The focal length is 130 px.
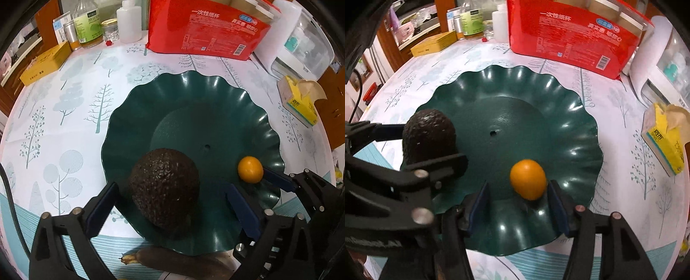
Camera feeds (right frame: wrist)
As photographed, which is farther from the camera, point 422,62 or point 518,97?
point 422,62

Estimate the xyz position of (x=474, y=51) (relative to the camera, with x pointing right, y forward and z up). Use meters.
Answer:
(-0.114, 0.265, 0.255)

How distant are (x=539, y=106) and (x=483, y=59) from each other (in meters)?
0.192

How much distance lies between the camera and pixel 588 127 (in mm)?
140

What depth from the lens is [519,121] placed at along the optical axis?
0.160 metres

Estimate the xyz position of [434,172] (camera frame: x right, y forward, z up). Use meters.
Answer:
(-0.050, 0.067, -0.015)

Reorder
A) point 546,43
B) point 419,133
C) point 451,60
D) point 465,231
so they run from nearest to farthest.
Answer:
point 465,231 → point 419,133 → point 546,43 → point 451,60

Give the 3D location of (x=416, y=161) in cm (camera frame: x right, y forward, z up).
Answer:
(-9.3, 9.4, -1.2)

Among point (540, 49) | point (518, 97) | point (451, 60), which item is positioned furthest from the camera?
point (451, 60)

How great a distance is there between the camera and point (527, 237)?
0.094 metres

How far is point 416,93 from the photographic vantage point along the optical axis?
19.8cm

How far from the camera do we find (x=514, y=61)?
0.773 feet

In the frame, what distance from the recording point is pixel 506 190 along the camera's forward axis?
0.415 ft

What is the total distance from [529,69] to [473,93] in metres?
0.092

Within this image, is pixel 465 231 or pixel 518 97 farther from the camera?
pixel 518 97

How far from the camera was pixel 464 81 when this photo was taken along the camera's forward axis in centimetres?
17.3

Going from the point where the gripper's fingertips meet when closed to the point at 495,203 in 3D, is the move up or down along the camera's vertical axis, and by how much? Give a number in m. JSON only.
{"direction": "down", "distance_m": 0.018}

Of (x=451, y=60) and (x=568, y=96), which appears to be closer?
(x=568, y=96)

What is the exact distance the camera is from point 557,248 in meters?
0.105

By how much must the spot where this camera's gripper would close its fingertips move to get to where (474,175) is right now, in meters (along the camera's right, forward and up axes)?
(-0.047, 0.003, 0.008)

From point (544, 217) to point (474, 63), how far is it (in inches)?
11.91

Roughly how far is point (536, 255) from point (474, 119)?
0.576ft

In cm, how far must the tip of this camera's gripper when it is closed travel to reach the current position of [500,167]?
2.6

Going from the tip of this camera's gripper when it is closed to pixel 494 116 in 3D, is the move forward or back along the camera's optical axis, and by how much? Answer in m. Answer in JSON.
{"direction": "forward", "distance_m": 0.034}

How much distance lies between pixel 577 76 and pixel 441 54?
1.274 feet

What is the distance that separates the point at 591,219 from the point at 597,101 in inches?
8.09

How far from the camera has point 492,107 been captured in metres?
0.169
